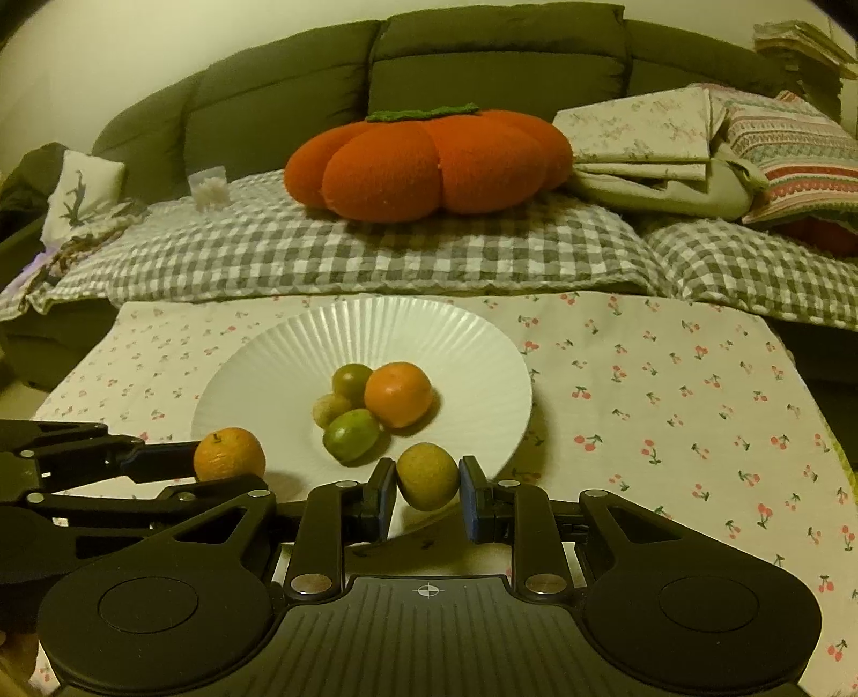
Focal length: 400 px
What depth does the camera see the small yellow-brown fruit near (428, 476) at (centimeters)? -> The small yellow-brown fruit near (428, 476) sits 12.8 cm from the camera.
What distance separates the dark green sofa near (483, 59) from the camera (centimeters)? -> The distance between the lens and the dark green sofa near (483, 59) is 66.4 cm.
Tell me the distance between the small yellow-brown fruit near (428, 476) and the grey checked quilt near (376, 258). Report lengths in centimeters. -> In the real scene, the small yellow-brown fruit near (428, 476) and the grey checked quilt near (376, 258) are separated by 31.1 cm, point to point.
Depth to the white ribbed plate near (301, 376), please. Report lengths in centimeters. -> The camera sees the white ribbed plate near (301, 376) at a depth of 28.2 cm.
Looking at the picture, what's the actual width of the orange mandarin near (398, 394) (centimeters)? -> The physical width of the orange mandarin near (398, 394) comes out to 4.2 cm.
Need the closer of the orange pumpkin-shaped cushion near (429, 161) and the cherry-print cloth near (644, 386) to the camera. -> Measured from the camera, the closer of the orange pumpkin-shaped cushion near (429, 161) and the cherry-print cloth near (644, 386) is the cherry-print cloth.
